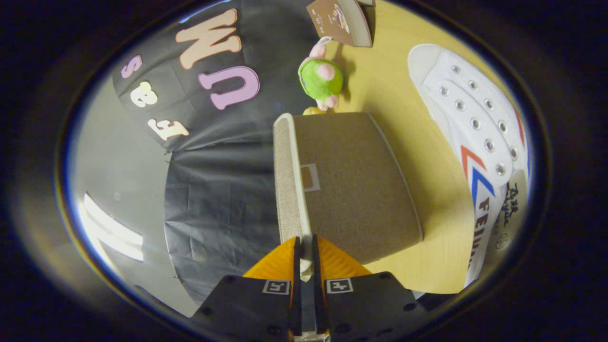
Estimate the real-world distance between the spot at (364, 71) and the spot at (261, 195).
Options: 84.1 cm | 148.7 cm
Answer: 84.1 cm
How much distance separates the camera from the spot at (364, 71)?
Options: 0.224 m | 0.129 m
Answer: 0.224 m
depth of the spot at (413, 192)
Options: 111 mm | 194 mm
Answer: 194 mm
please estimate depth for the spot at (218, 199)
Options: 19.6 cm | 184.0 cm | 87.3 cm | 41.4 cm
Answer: 87.3 cm
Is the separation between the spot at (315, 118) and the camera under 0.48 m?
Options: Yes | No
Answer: Yes
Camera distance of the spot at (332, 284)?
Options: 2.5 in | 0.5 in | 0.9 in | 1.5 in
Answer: 2.5 in
